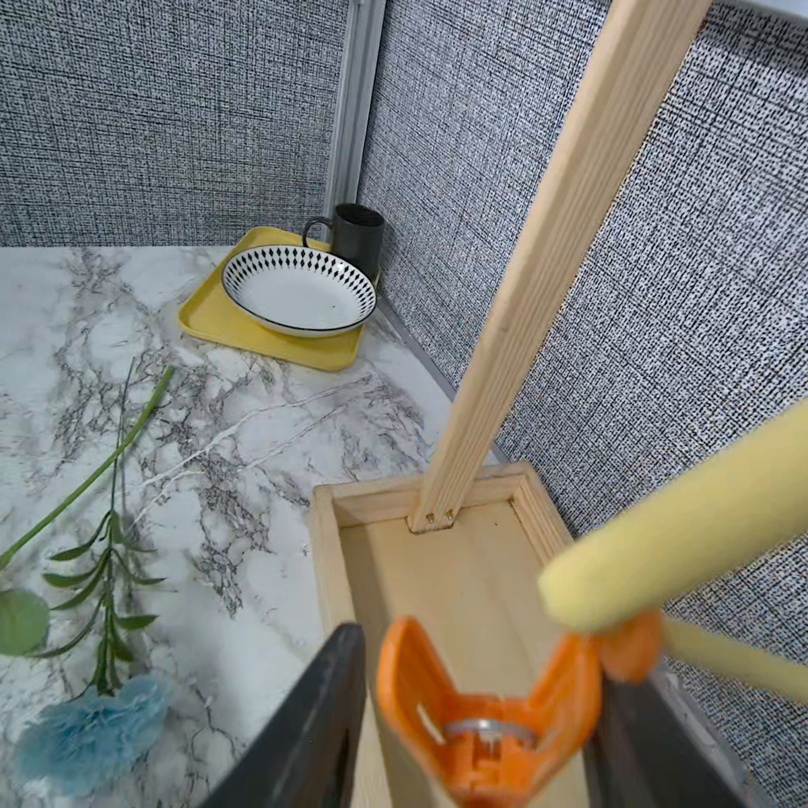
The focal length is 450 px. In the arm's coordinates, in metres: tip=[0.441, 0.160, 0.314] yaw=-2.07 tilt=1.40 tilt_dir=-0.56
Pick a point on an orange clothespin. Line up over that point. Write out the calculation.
Orange clothespin: pixel (491, 745)
Where the gripper would land: below the image
Error right in the image ≈ 0.003 m
Error up in the image ≈ -0.016 m, ignoring height (the point only appears above the landing spot because of the viewpoint)
Image right, in the arm's axes = (cos(yaw), sin(yaw)) = (cos(-2.07), sin(-2.07)) = (-0.479, -0.878)
Image up, in the arm's axes = (-sin(yaw), cos(yaw)) = (0.878, -0.479)
Move = error right × image right + error up × image up = 0.003 × (-0.479, -0.878) + (-0.016) × (0.878, -0.479) = (-0.015, 0.005) m
New position = tip + move = (0.441, 0.160) + (-0.015, 0.005) = (0.426, 0.165) m
Length of the move = √((-0.015)² + 0.005²) = 0.016 m
Already lined up (within 0.02 m)? 0.016 < 0.02, so yes
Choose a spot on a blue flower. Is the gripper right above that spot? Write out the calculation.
Blue flower: pixel (87, 738)
Where the gripper would land: below the image
Error right in the image ≈ -0.139 m
Error up in the image ≈ 0.046 m
Image right, in the arm's axes = (cos(yaw), sin(yaw)) = (cos(-2.07), sin(-2.07)) = (-0.479, -0.878)
Image up, in the arm's axes = (-sin(yaw), cos(yaw)) = (0.878, -0.479)
Move = error right × image right + error up × image up = -0.139 × (-0.479, -0.878) + 0.046 × (0.878, -0.479) = (0.107, 0.100) m
New position = tip + move = (0.441, 0.160) + (0.107, 0.100) = (0.548, 0.260) m
Length of the move = √(0.107² + 0.100²) = 0.146 m
Lined up (within 0.02 m)? 0.146 ≥ 0.02, so no
